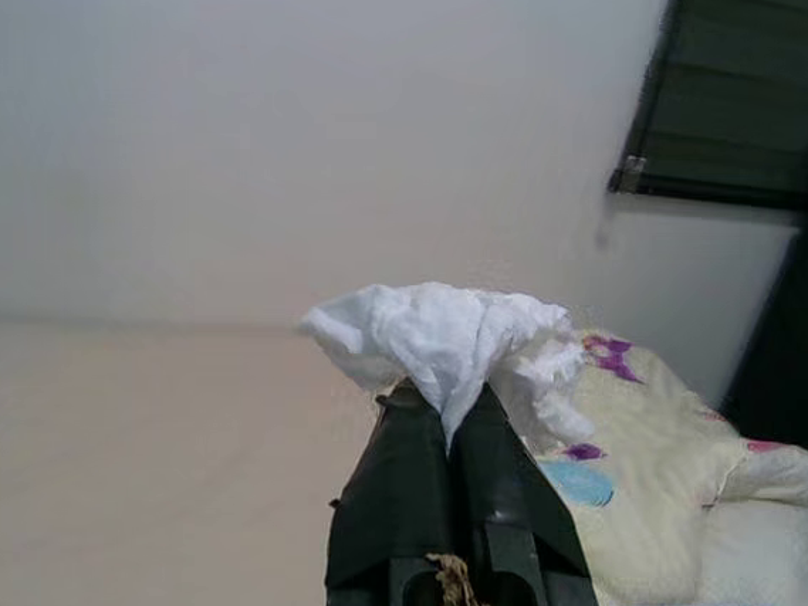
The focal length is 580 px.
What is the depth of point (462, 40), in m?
0.937
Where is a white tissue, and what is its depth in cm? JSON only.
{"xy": [450, 338], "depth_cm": 9.4}
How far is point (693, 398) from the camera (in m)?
1.016
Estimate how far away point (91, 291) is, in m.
0.960
